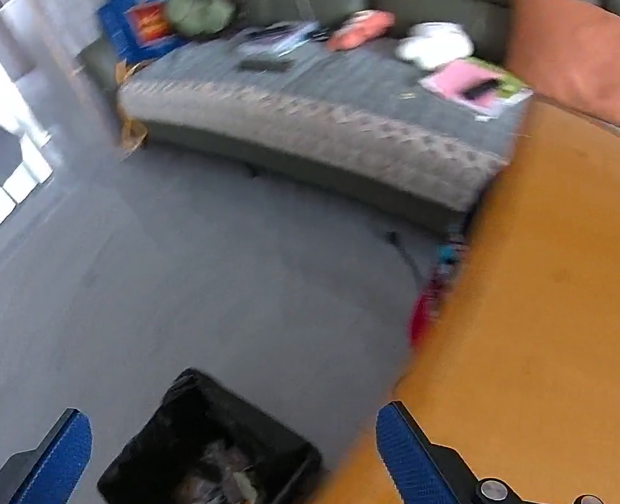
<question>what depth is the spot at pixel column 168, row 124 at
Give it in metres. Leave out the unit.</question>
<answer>1.32</answer>
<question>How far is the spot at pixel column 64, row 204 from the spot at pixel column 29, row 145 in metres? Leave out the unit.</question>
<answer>1.16</answer>
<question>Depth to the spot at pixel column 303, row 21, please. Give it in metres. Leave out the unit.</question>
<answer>1.28</answer>
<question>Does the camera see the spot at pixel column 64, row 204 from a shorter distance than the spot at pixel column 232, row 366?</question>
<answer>nope</answer>
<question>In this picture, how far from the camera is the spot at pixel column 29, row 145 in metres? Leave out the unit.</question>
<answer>2.22</answer>
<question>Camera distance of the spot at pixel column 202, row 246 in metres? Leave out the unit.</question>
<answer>1.28</answer>
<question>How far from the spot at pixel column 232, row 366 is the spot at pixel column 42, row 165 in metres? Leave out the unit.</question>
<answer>1.91</answer>
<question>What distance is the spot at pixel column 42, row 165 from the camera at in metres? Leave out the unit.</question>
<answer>1.95</answer>
